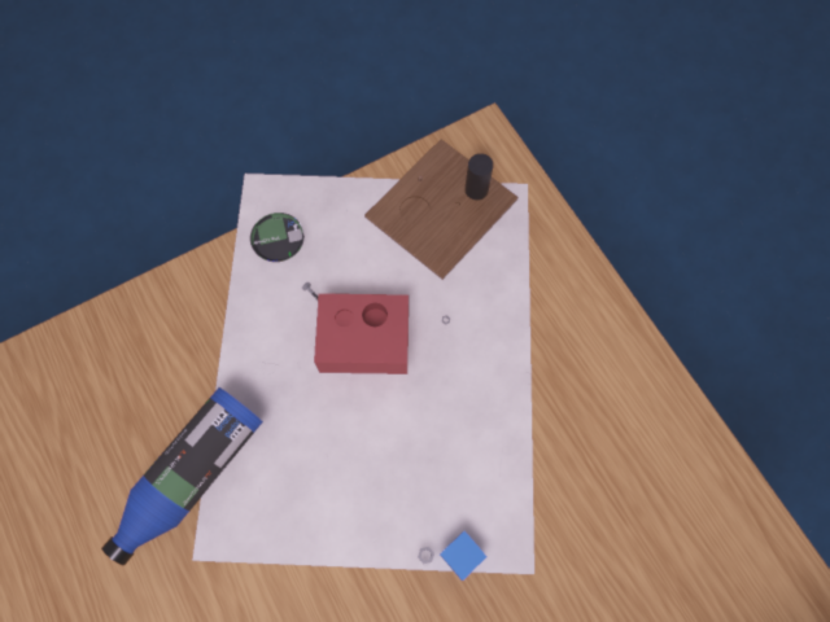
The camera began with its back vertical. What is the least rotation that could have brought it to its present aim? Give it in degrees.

70

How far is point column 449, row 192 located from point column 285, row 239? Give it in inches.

8.3

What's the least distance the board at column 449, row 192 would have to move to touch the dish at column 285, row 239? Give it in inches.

3.0

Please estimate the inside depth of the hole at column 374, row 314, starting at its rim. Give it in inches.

0.8

